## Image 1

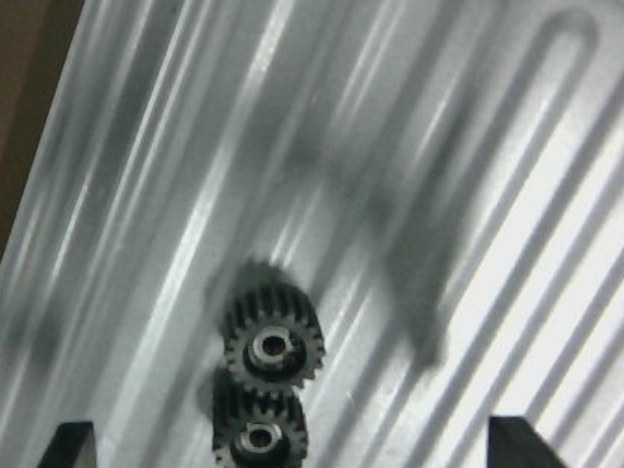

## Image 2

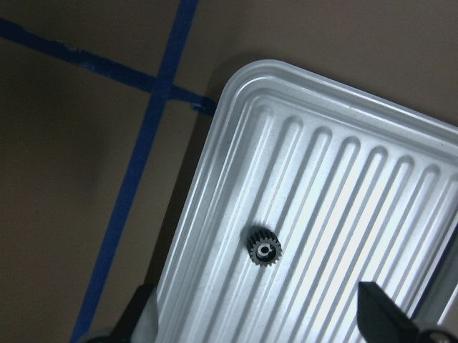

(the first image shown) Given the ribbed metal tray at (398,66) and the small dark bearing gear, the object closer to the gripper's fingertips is the small dark bearing gear.
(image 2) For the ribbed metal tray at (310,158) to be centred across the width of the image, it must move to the left.
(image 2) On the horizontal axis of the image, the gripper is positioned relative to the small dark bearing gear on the left.
